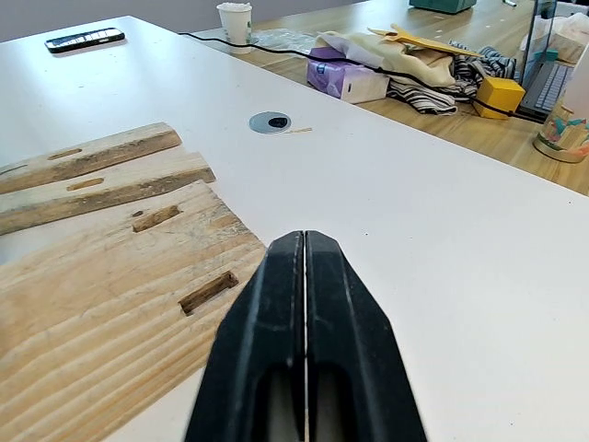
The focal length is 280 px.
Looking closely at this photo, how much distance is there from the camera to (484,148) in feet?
1.27

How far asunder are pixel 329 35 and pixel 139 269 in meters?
0.49

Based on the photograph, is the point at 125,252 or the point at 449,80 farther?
the point at 449,80

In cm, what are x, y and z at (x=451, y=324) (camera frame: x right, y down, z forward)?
(10.7, 6.6, 19.7)

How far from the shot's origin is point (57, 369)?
144mm

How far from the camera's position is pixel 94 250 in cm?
19.8

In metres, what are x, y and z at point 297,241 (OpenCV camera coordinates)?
(-0.001, 0.003, 0.082)

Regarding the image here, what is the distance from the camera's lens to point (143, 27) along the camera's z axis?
0.74 metres

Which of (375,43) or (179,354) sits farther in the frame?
(375,43)

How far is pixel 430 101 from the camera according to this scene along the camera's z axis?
447 mm

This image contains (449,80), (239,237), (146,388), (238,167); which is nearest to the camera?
(146,388)

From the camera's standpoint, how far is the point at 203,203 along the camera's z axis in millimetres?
235

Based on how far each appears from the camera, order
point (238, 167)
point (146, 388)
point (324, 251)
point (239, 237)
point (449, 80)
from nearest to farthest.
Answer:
1. point (324, 251)
2. point (146, 388)
3. point (239, 237)
4. point (238, 167)
5. point (449, 80)

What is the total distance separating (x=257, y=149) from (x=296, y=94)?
17.3 cm

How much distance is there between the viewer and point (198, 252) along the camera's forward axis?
19.6cm

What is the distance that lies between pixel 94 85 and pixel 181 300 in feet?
1.66

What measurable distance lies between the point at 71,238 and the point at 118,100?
12.97 inches

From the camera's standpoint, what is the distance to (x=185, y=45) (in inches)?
24.84

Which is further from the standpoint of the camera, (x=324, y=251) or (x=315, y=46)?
(x=315, y=46)

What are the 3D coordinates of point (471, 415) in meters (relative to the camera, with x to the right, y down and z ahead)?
(0.098, 0.105, 0.159)

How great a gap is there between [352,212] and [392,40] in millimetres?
351

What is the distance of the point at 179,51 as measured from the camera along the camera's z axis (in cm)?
60.5

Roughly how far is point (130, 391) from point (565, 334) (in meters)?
0.28
